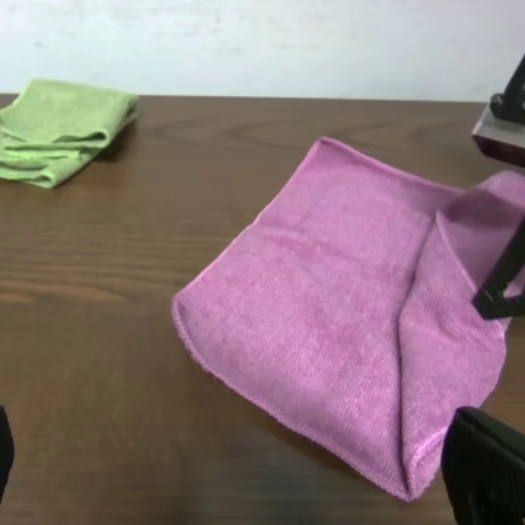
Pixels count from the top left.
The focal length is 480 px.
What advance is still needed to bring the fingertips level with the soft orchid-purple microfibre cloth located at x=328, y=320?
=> 0.198 m
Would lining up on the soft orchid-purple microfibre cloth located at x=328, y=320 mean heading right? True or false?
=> true
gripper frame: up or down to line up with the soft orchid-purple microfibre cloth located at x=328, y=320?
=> down
